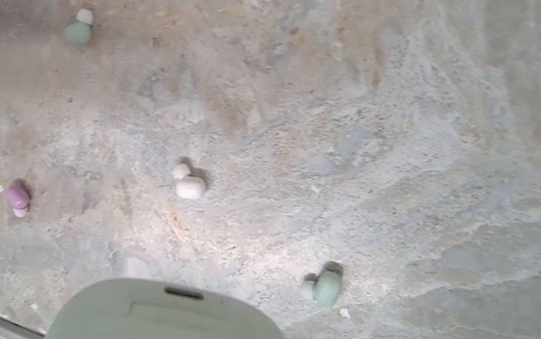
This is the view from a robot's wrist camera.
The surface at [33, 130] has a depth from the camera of 322 mm.
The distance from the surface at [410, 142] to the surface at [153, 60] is 172 mm.
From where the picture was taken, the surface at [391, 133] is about 273 mm away.
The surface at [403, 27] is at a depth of 261 mm.
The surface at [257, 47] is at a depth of 276 mm.
